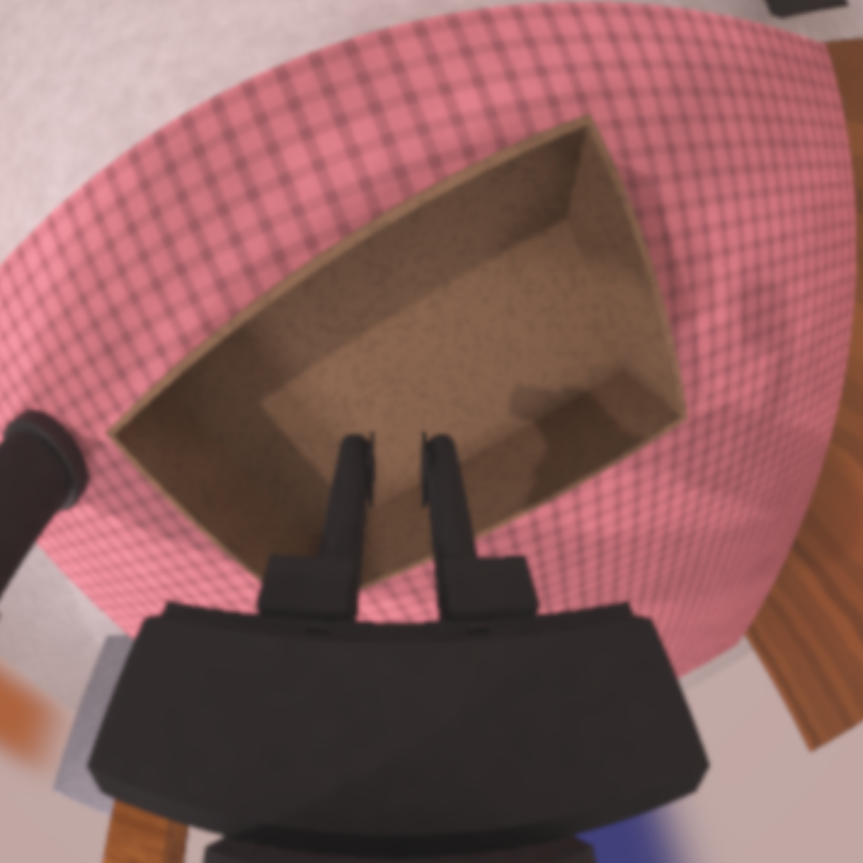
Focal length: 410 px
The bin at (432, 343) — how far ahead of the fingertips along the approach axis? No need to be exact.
4 inches or so.

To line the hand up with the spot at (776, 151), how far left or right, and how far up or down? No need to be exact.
About 11 inches right and 7 inches up.

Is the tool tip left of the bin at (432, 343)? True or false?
true

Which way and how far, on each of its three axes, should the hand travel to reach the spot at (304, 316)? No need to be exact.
2 inches left, 1 inch up and 3 inches forward in the hand's frame.

